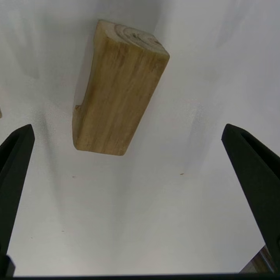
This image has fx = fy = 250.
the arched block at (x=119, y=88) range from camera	11.4 cm
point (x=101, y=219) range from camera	23.8 cm
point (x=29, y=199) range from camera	19.7 cm
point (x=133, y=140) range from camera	18.0 cm
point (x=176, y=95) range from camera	16.3 cm
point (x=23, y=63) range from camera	12.5 cm
